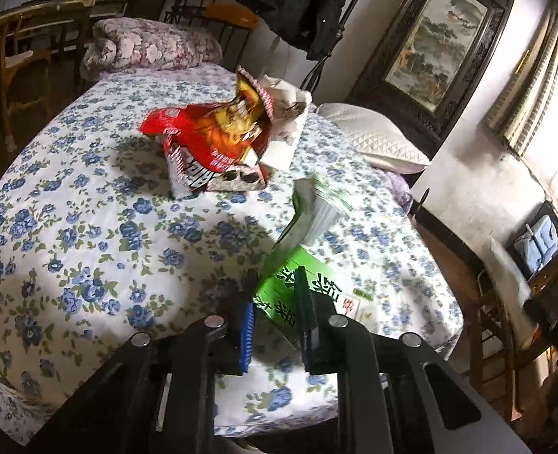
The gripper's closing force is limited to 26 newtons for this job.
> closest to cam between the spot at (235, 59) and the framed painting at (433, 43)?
Between the spot at (235, 59) and the framed painting at (433, 43), the one more in the foreground is the framed painting at (433, 43).
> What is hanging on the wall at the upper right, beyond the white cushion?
It is a picture in a dark, ornate frame.
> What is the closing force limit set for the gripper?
26 newtons
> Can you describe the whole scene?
A dark gripper extends from the bottom of the view over a wide surface covered in white fabric with blue flowers. Crumpled packaging lies on the fabric, with a pale cushion and a bundled patterned cloth farther back. Around it are a pale wall with a dark-framed picture, a brown floor and some wooden furniture.
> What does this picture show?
A black gripper reaches over a surface covered in blue-flowered fabric, with a green and white packet near its fingers and red and gold packaging farther back.
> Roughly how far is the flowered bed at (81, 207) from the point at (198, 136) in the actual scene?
Measured point to point, the flowered bed at (81, 207) and the point at (198, 136) are 4.0 inches apart.
